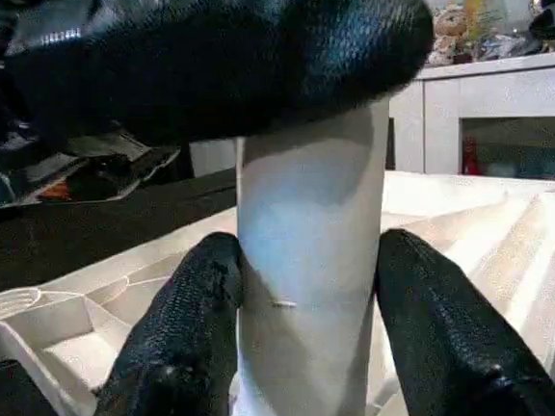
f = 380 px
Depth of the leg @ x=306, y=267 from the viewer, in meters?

0.090 meters

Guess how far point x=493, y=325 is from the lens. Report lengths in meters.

0.067 meters

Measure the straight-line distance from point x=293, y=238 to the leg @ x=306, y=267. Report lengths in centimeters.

0.8 centimeters

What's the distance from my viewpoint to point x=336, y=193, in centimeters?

8.8 centimeters

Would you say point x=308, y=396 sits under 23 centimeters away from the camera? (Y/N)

Y

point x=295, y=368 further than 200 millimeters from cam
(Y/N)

N

